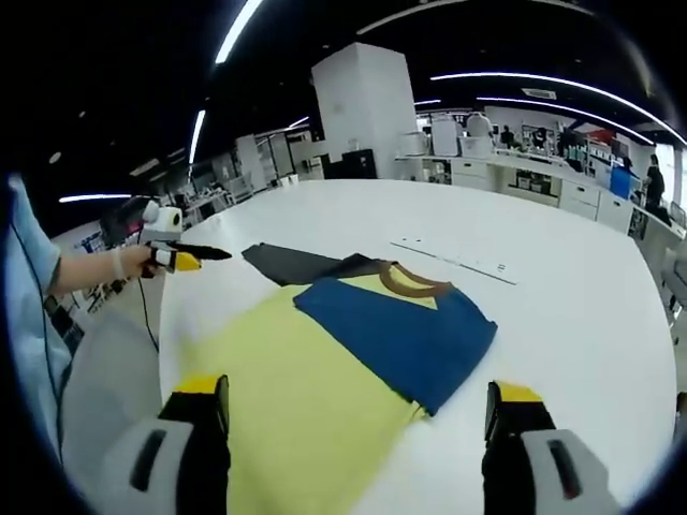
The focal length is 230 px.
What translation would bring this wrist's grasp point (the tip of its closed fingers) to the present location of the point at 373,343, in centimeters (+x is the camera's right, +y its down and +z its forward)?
(1.1, 3.3, 15.5)

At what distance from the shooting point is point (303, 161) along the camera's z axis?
18.738ft

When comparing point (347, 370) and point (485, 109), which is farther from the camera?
point (485, 109)

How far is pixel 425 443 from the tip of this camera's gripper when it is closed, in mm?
126

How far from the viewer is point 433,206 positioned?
70.3 cm

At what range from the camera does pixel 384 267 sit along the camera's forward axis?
0.428 meters

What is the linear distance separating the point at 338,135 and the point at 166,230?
10.257 feet

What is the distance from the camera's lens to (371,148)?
253.0 cm

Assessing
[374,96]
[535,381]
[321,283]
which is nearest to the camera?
[535,381]

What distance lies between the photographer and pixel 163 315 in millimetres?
423

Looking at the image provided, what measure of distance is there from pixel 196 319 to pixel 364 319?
36.1 cm

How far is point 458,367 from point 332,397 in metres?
0.147

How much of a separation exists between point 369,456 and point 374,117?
3.004m

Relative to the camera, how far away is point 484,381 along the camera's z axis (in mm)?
205

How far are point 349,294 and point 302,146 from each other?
6.434m

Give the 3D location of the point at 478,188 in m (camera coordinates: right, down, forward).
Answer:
(1.216, -0.868, 1.895)

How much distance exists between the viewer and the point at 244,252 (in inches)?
24.95

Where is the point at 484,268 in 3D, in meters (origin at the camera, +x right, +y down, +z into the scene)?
(0.242, -0.012, 0.376)

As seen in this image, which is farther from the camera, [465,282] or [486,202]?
[486,202]

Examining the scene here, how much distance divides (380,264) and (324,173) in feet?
10.014

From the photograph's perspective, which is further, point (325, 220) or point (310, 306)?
point (325, 220)

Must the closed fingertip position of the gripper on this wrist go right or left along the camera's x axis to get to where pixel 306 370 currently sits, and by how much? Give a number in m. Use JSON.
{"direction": "left", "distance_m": 0.074}

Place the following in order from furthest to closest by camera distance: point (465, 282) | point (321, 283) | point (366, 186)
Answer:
point (366, 186) → point (321, 283) → point (465, 282)

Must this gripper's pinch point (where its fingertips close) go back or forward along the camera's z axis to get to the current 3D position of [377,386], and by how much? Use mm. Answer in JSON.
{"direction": "forward", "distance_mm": 104}

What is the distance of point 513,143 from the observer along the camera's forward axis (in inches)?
148.18

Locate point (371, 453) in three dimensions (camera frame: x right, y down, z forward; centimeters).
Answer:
(1.5, 17.0, 16.6)

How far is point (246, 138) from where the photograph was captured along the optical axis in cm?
465.5
